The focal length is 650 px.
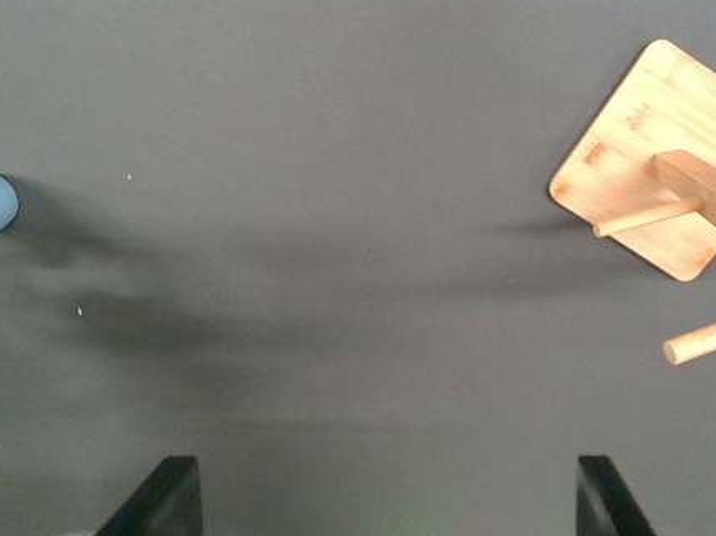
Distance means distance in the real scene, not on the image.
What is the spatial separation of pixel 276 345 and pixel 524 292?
0.831ft

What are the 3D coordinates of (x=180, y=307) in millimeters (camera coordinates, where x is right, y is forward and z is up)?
(-178, 668, -40)

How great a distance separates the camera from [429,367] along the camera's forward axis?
643 mm

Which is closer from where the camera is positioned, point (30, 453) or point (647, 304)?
point (647, 304)

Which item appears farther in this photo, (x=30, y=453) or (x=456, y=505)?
(x=30, y=453)

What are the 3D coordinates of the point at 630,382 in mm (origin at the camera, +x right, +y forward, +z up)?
(268, 612, -113)

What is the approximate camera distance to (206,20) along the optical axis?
0.571m

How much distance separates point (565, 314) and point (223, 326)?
13.37 inches

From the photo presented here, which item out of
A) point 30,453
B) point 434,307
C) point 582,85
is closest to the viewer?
point 582,85

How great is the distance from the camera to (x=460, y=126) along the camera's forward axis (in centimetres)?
56.2

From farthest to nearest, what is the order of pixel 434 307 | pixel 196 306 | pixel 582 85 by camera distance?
1. pixel 196 306
2. pixel 434 307
3. pixel 582 85

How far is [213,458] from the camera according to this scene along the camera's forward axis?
0.722 meters

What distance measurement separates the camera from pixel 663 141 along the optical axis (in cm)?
52.6

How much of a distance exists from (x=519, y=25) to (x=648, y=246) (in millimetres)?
228

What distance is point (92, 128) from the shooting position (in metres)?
0.622

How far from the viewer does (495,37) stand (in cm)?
53.3

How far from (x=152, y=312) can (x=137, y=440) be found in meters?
0.157

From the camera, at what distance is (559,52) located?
20.77 inches

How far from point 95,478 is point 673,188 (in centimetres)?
67.8

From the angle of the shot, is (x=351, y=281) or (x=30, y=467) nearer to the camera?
(x=351, y=281)

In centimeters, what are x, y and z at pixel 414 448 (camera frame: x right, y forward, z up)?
(6.0, 67.6, -19.0)

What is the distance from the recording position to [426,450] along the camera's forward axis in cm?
67.5

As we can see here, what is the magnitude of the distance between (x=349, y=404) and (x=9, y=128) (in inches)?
16.70
